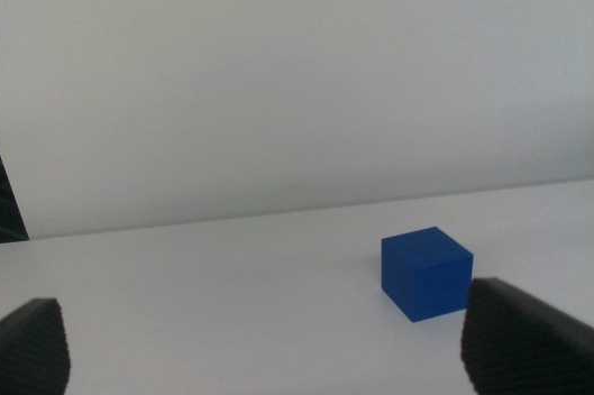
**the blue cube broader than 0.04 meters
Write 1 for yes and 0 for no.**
1

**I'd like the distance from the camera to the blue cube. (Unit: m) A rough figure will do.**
0.39 meters

